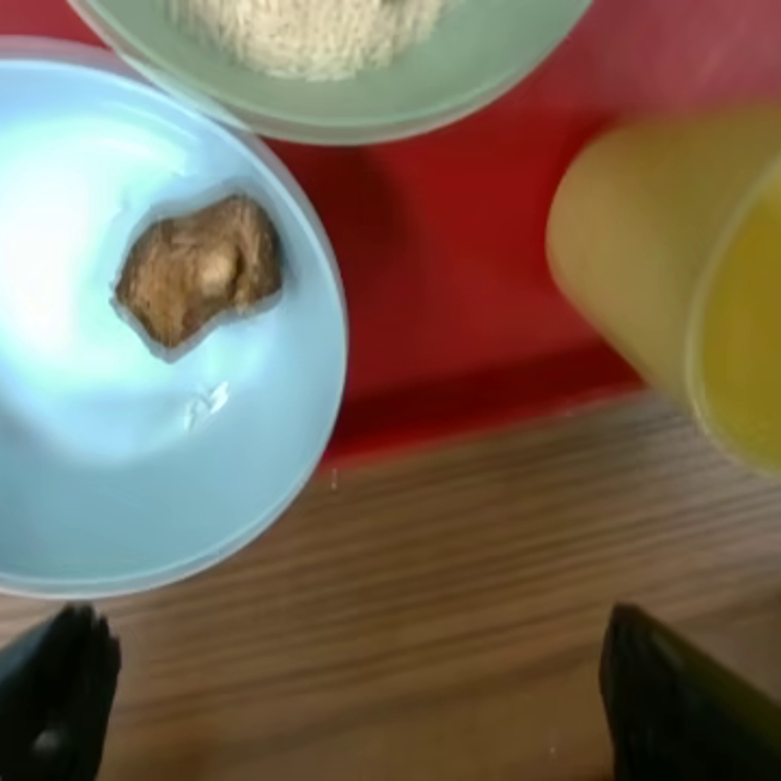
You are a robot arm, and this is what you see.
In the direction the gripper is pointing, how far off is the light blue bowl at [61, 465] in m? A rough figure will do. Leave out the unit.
0.10
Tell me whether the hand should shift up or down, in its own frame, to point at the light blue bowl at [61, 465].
down
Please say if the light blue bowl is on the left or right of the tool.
left
